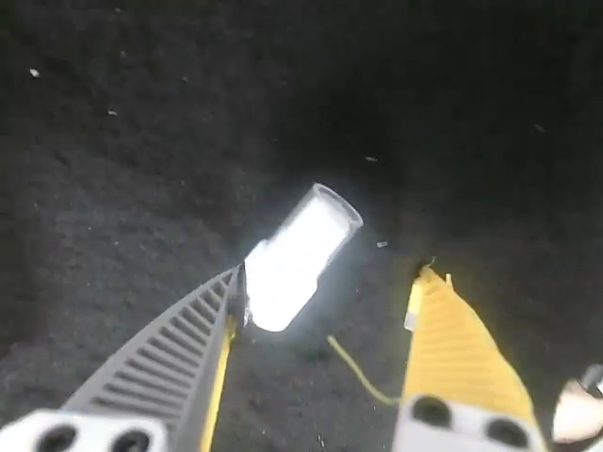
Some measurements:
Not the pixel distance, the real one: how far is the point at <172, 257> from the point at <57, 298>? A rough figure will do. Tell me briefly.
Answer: About 5 cm apart.
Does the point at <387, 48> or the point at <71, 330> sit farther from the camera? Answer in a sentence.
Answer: The more distant is the point at <71, 330>.
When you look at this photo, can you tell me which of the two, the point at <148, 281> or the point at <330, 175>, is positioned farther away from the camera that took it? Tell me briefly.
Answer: The point at <148, 281>.
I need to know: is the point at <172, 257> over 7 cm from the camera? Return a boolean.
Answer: True
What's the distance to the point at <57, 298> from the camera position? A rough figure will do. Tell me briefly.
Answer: Close to 17 cm.
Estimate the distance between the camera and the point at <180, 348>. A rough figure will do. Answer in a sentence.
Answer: It's about 10 cm away.
